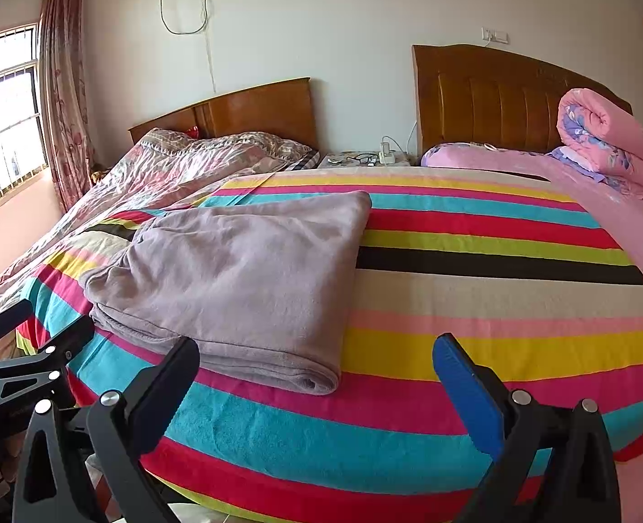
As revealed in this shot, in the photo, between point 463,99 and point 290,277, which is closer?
point 290,277

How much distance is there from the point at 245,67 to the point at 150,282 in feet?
5.58

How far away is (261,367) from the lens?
0.592 feet

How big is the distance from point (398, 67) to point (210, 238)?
5.045ft

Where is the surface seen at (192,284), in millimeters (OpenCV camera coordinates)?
(-127, 22, 256)

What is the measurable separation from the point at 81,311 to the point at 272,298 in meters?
0.30

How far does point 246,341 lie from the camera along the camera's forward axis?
0.600ft

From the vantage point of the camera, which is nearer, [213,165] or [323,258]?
[323,258]

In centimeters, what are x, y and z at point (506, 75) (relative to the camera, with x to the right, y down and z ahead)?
(102.0, -101.6, 102.7)

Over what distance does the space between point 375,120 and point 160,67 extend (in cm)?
159.9

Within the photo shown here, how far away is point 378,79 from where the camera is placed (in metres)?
1.33

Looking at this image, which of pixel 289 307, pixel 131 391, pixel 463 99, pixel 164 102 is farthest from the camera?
pixel 164 102

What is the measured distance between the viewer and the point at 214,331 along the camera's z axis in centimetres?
19.6

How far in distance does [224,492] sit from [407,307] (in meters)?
0.22

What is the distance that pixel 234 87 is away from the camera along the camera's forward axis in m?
1.49

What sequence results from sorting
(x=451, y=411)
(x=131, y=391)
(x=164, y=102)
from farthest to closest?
(x=164, y=102) > (x=451, y=411) > (x=131, y=391)

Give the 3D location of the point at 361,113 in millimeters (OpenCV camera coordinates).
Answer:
(235, -865, 1474)

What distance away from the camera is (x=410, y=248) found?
0.33 meters

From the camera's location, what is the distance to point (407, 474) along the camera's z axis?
0.431 ft

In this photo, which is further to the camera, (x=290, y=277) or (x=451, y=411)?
(x=290, y=277)

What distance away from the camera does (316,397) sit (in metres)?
0.19

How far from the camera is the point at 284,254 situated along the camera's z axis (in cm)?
26.4

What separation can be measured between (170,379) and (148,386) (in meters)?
0.01
